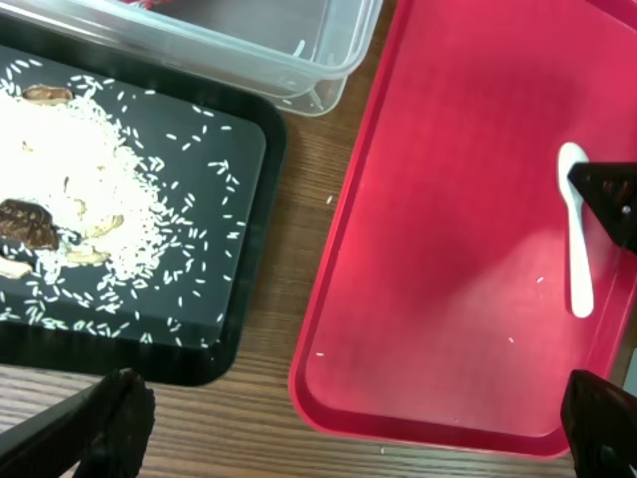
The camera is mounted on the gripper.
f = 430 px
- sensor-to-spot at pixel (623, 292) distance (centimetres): 38
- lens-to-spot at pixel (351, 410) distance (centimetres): 34
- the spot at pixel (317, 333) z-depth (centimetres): 33
